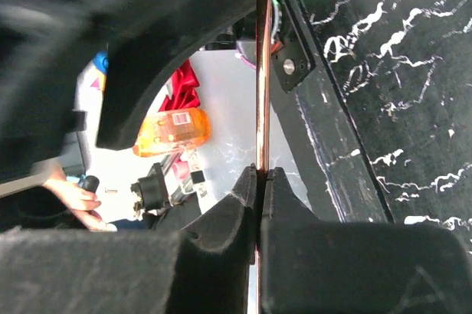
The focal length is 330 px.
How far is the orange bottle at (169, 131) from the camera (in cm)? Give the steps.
Physical size ≈ 8.3 cm
Edge pixels: (167, 111), (173, 152)
Size in the image = √((173 - 167)² + (152 - 111)²) = 41 px
Depth = focal length × physical size / size in the image = 330 × 8.3 / 41 = 66.8 cm
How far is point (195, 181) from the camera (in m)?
0.80
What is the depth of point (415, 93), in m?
0.30
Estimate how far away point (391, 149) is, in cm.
32.8
